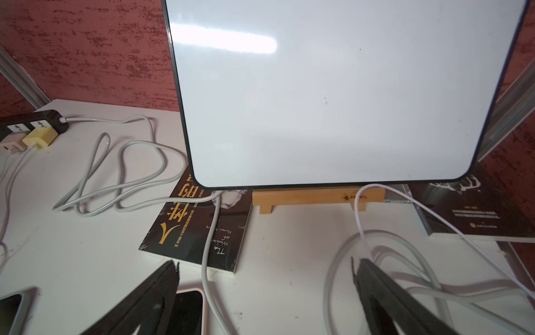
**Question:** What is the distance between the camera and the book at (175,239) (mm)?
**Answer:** Relative to the camera, the book at (175,239) sits at a depth of 279 mm.

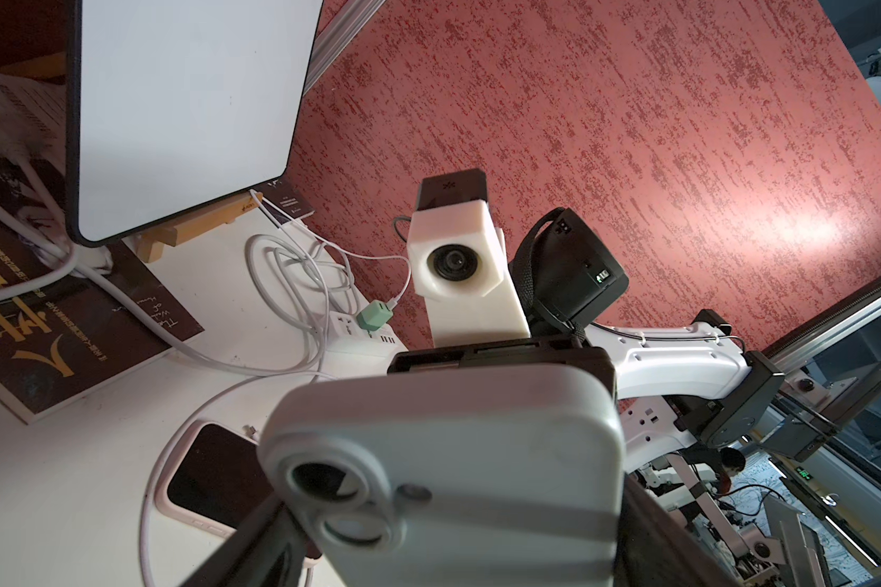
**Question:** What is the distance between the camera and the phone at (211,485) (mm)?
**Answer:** Relative to the camera, the phone at (211,485) sits at a depth of 291 mm.

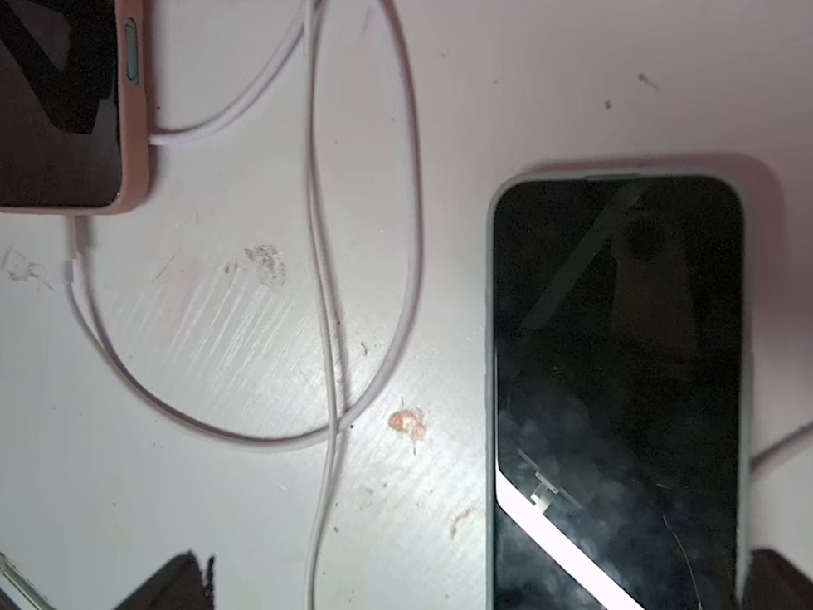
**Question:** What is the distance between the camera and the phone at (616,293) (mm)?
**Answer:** Relative to the camera, the phone at (616,293) sits at a depth of 160 mm.

